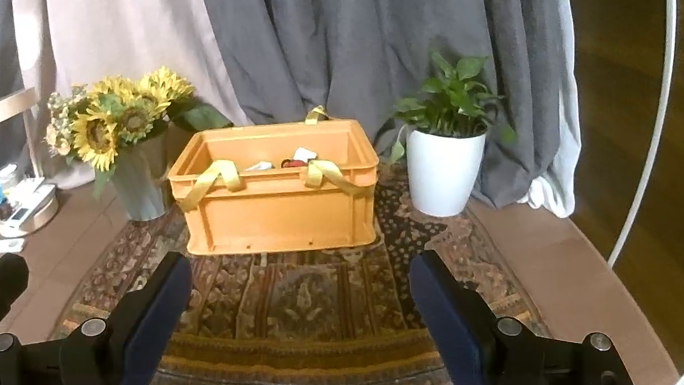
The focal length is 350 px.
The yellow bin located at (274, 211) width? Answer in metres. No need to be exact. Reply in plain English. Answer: The breadth of the yellow bin located at (274, 211) is about 0.28m.
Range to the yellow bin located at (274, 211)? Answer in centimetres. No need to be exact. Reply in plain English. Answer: From the lens, the yellow bin located at (274, 211) is about 49cm away.
